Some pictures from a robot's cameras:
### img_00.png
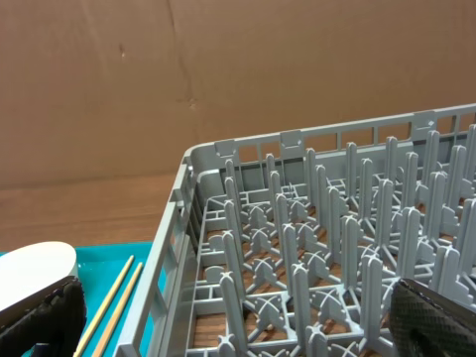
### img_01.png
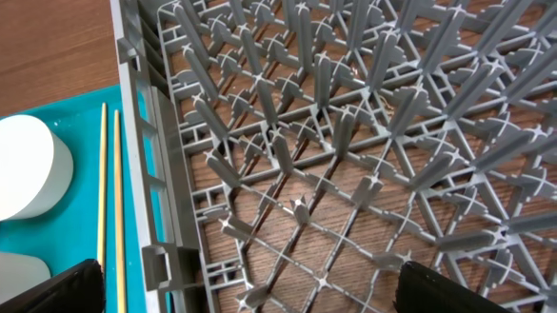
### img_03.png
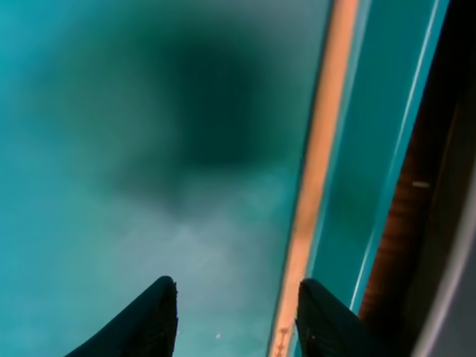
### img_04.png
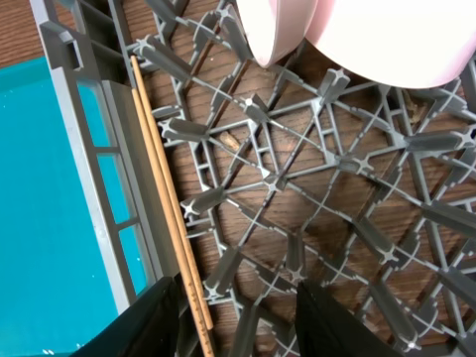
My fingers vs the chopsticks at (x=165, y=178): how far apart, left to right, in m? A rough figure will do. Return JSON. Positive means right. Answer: {"right_m": -0.06}
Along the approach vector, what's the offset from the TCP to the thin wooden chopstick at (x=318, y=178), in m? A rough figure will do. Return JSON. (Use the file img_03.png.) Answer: {"answer_m": 0.03}
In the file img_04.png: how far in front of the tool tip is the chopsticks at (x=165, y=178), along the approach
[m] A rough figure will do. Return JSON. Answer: {"answer_m": 0.17}
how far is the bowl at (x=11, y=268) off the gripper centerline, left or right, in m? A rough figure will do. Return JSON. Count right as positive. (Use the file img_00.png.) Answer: {"right_m": -0.25}
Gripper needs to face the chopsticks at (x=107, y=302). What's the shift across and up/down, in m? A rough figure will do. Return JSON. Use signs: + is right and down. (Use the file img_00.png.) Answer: {"right_m": -0.14, "down_m": 0.19}
